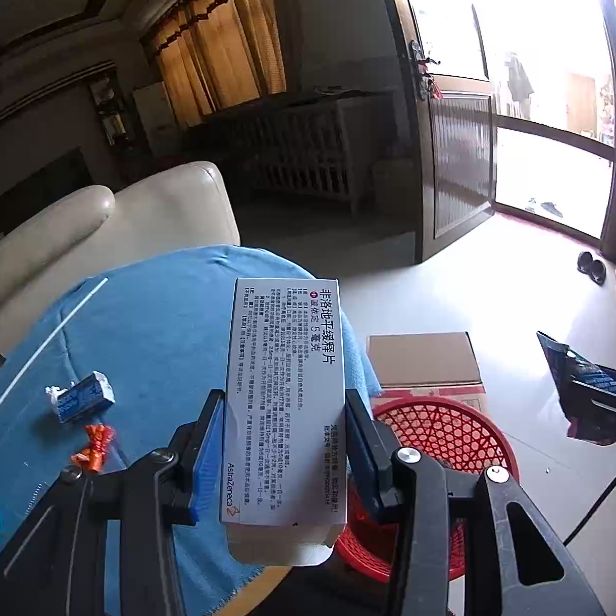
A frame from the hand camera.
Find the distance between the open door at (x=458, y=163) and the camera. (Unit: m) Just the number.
1.300

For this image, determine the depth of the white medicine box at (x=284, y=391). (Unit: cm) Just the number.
11.0

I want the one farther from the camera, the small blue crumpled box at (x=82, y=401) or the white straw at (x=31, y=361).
white straw

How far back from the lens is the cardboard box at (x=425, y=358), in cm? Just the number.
55.4

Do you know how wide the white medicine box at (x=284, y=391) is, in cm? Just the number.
4.1

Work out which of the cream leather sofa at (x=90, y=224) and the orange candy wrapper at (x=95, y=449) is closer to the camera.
orange candy wrapper

